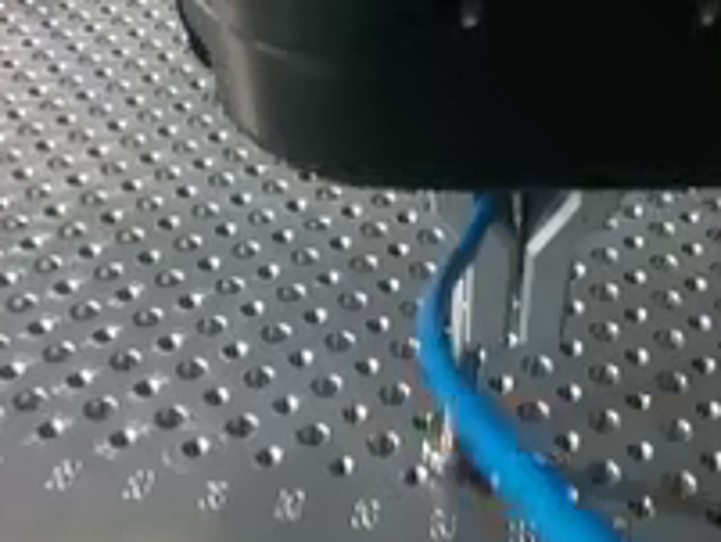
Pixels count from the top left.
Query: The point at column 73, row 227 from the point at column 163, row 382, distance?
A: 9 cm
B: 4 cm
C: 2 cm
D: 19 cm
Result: A
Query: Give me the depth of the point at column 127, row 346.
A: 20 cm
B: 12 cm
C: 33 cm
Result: C
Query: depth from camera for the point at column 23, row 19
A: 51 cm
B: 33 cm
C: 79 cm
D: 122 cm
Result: A
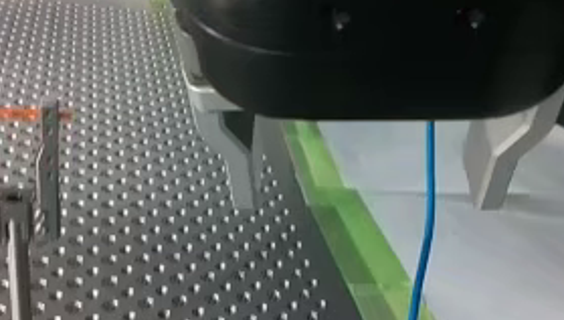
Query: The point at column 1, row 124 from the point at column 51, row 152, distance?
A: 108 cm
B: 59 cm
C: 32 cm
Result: C
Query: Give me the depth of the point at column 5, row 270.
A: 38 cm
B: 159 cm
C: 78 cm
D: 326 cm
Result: A
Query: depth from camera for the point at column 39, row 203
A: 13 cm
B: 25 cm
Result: B
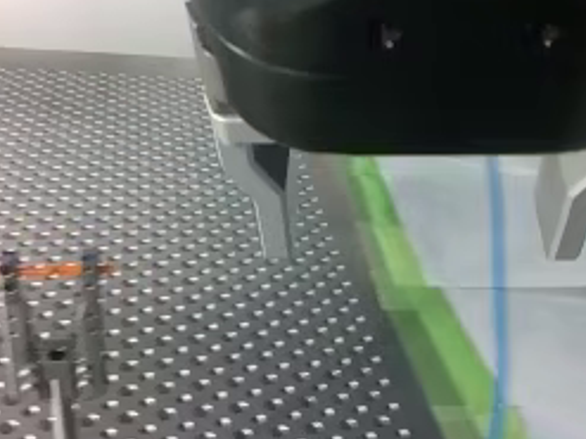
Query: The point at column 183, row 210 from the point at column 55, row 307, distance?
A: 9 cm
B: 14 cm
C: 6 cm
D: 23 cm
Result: B
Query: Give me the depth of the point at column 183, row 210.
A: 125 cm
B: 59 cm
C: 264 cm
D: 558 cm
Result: B
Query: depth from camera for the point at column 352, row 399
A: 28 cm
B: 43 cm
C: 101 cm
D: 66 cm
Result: B
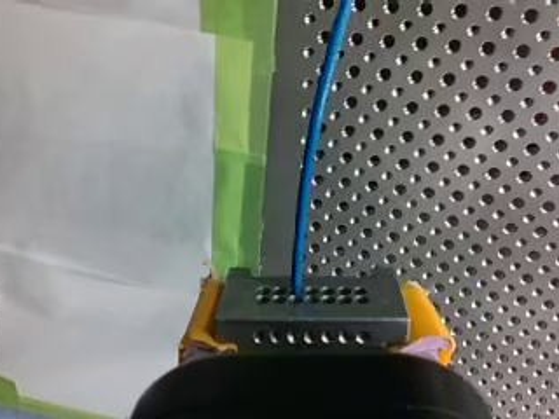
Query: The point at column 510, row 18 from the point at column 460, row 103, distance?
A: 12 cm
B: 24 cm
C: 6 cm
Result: C
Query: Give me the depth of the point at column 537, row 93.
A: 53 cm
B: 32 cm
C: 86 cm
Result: B
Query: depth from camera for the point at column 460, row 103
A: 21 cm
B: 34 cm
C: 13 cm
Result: B
